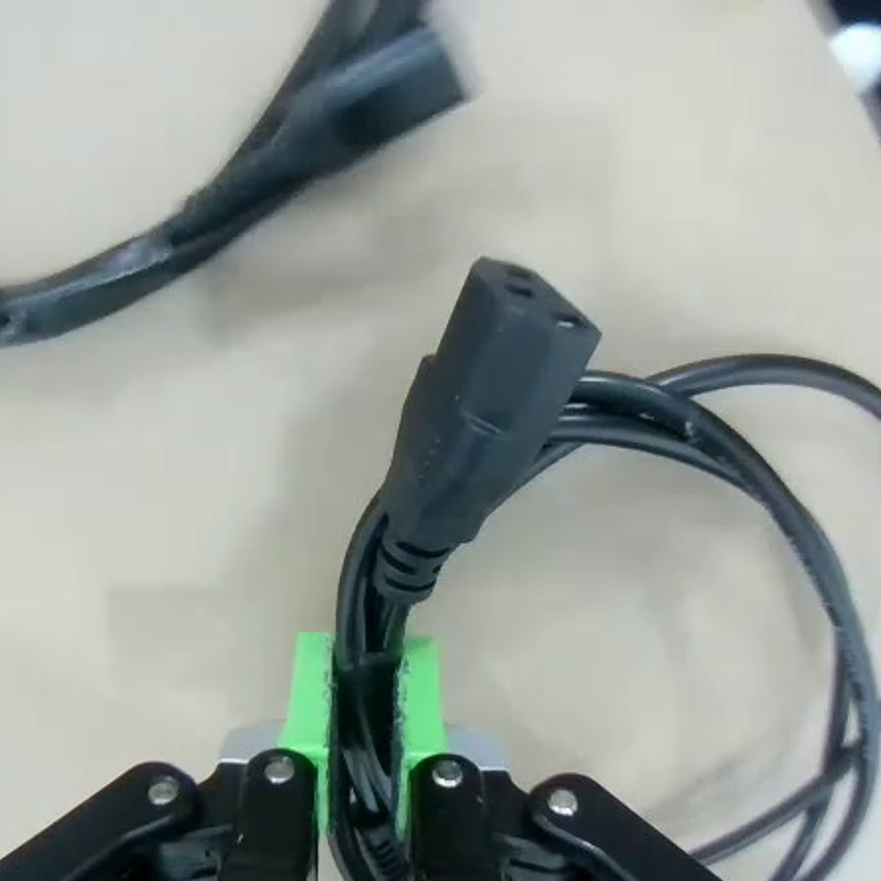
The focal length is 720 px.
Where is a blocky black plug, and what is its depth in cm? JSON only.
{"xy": [488, 396], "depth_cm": 9.6}
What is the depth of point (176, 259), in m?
0.127
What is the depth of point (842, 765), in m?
0.181
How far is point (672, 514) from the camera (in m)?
0.162
